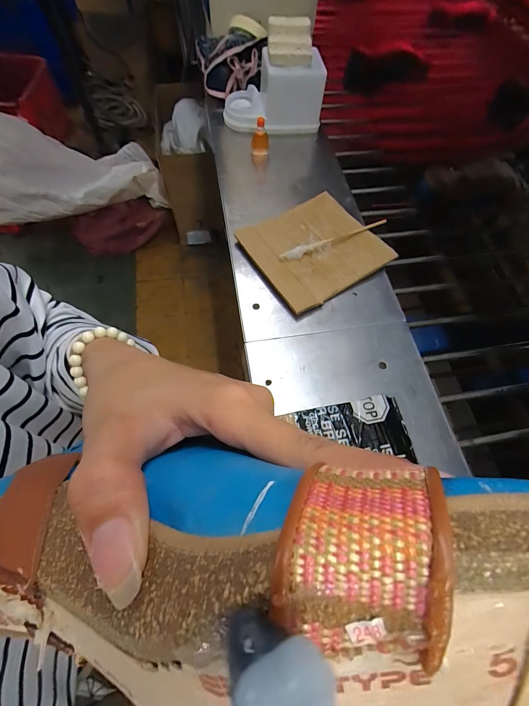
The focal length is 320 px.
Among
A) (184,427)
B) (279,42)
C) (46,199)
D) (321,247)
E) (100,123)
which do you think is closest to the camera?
(184,427)

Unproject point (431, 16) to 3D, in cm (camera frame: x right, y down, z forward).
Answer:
(52.1, -105.2, 99.8)

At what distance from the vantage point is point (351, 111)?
78.1cm

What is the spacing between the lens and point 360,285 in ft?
1.594

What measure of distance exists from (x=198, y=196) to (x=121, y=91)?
124.2 cm

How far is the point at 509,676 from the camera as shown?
0.216ft

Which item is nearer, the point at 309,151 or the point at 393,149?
the point at 309,151

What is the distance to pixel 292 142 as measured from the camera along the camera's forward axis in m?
0.658

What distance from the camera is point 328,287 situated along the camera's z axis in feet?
1.545

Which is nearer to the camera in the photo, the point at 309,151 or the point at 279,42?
the point at 279,42

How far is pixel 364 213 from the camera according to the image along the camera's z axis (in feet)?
2.051

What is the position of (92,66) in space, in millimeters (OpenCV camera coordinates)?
(-1038, -1724, 1923)

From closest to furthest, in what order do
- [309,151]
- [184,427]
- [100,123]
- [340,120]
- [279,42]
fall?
1. [184,427]
2. [279,42]
3. [309,151]
4. [340,120]
5. [100,123]

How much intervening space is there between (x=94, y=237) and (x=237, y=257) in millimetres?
1294

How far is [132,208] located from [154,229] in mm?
130

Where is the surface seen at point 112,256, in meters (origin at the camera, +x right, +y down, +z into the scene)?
(-0.724, -0.460, 1.525)

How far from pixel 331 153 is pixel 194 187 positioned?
2.518ft

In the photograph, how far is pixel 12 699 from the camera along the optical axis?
7.79 inches

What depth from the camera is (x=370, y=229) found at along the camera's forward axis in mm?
520

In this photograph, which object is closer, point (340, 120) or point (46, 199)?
point (340, 120)

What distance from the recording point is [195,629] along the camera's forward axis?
0.064 metres

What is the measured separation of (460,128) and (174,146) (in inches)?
38.77

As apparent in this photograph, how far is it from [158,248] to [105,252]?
0.250 metres
